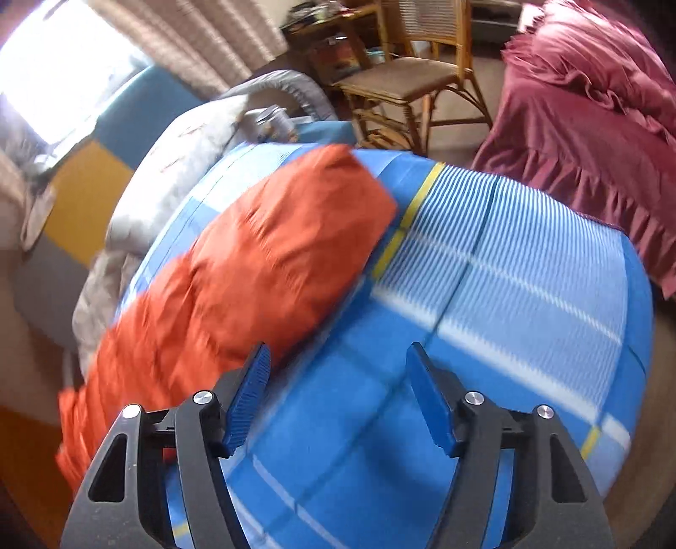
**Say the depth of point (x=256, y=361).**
Maybe 99 mm.

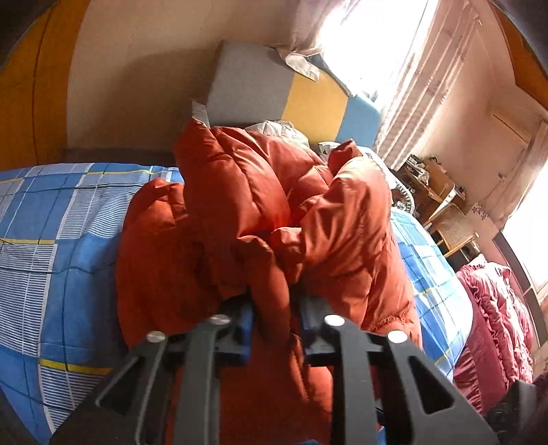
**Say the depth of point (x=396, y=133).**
Maybe 1306 mm.

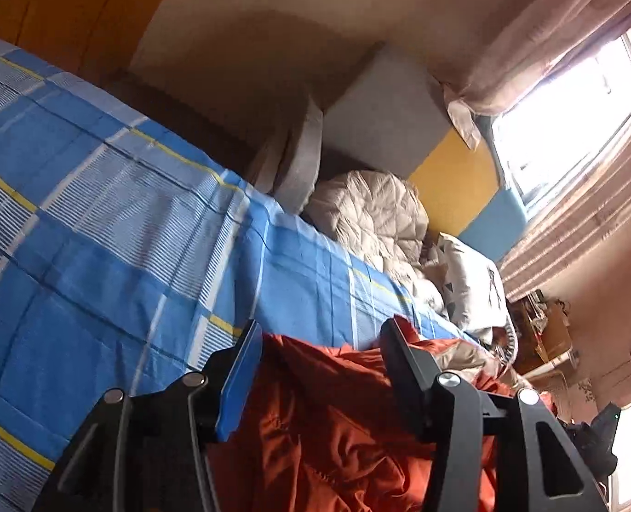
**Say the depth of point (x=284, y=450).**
Maybe 152 mm.

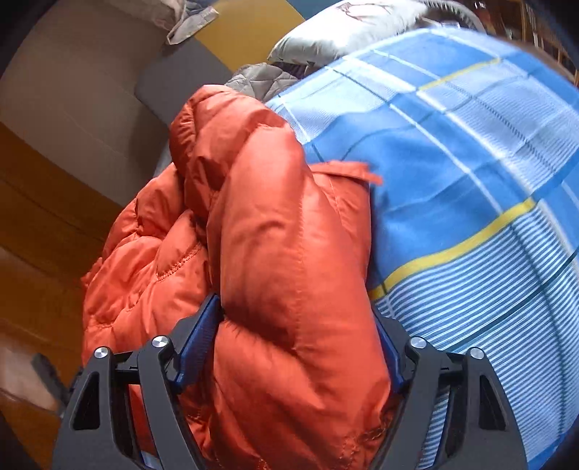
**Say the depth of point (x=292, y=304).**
Maybe 75 mm.

